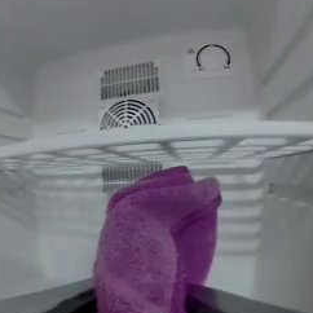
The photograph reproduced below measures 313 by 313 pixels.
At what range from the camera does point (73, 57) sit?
28.9 cm

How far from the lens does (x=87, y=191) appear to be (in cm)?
27.9

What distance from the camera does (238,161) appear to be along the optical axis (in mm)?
241

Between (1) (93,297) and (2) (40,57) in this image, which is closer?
(1) (93,297)

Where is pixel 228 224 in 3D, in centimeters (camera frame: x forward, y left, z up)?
(23.7, -9.4, -8.5)

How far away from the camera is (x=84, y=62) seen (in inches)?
11.30

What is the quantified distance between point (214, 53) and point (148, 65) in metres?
0.09

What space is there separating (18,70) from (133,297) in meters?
0.35

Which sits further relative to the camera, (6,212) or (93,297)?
(6,212)

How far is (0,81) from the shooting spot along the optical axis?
0.23 m

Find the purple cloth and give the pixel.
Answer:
(153, 243)

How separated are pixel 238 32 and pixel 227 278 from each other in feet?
1.09

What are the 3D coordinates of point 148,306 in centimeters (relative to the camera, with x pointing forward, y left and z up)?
(6.6, 0.2, -6.1)

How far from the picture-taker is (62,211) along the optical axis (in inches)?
11.14

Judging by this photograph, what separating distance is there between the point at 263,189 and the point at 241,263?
3.88 inches

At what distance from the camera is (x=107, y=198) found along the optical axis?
10.74 inches

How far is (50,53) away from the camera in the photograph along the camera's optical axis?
0.27 m
